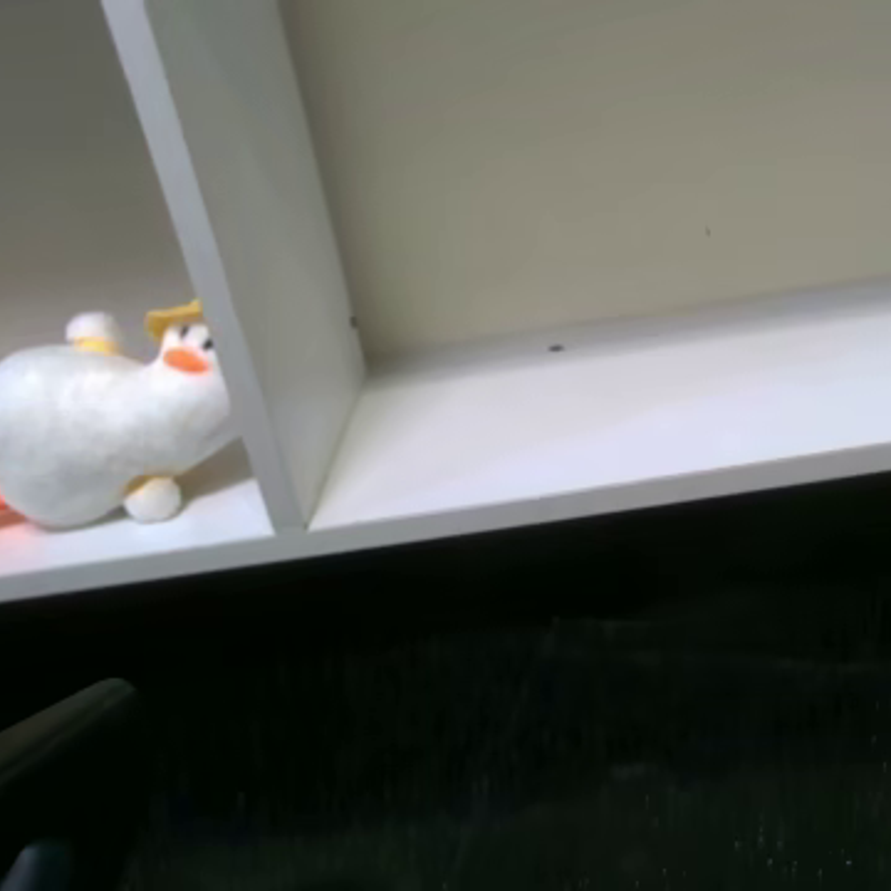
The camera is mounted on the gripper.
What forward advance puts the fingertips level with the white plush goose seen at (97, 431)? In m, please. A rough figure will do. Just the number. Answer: 0.22
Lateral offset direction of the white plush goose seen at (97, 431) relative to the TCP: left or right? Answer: left
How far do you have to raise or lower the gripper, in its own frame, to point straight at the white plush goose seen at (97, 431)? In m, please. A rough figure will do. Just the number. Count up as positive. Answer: -0.08
